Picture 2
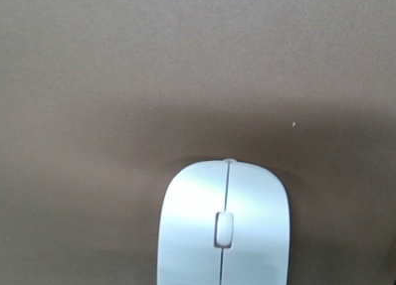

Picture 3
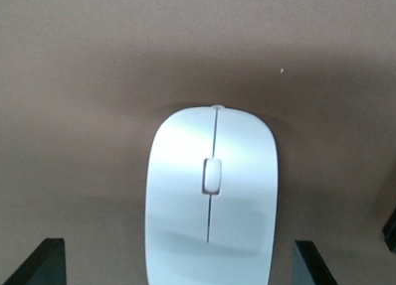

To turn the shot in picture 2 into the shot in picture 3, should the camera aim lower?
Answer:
yes
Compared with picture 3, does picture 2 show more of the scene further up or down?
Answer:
up
